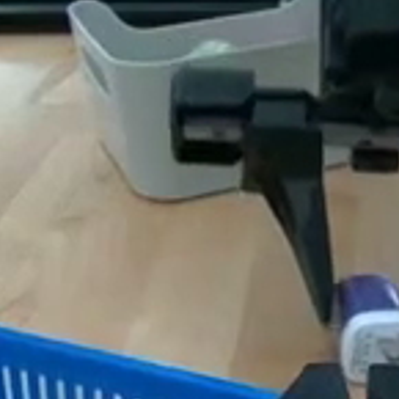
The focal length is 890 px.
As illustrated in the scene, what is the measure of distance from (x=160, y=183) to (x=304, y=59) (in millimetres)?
110

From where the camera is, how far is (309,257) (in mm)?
361

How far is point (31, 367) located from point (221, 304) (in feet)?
0.464

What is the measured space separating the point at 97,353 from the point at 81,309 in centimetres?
14.0

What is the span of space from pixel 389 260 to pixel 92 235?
0.548 feet

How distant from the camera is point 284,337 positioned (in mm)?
407

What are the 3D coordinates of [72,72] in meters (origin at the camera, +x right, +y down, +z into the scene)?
(-0.105, -0.106, 0.768)

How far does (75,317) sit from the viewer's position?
0.436 m

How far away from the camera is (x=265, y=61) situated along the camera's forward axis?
485mm

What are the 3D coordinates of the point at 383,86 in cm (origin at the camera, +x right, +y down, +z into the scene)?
(7.2, -4.4, 34.5)

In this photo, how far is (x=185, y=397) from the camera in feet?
0.948

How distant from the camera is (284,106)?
1.186 feet

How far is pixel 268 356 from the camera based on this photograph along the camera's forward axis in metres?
0.396

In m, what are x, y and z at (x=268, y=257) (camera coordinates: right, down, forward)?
(0.037, 0.031, 0.472)

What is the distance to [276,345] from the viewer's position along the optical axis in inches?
15.89

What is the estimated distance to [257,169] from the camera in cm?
36.4
